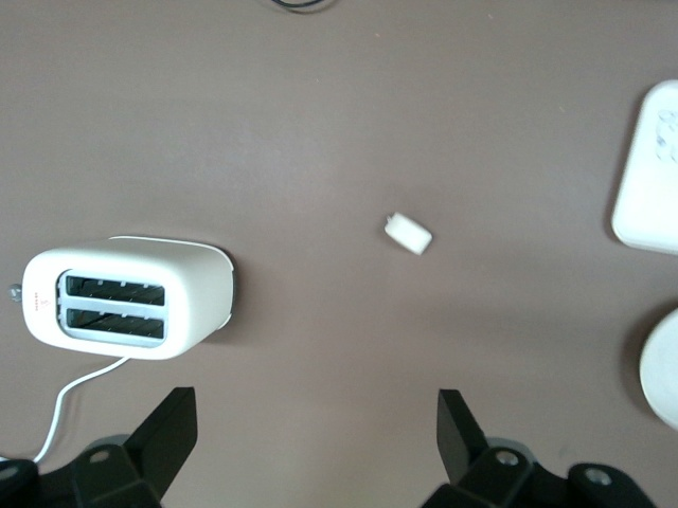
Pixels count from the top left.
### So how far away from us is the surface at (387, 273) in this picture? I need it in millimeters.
620 millimeters

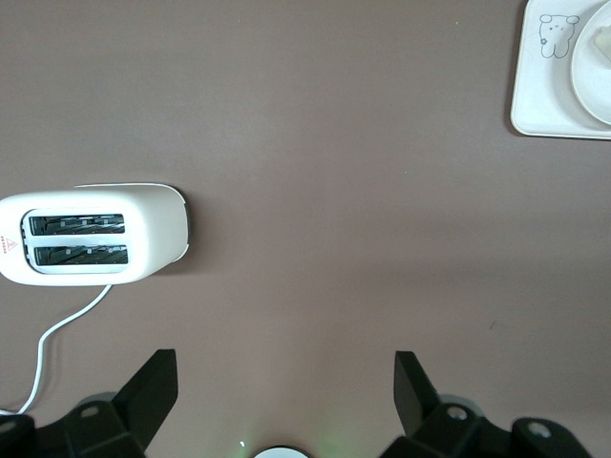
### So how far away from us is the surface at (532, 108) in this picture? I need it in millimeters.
591 millimeters

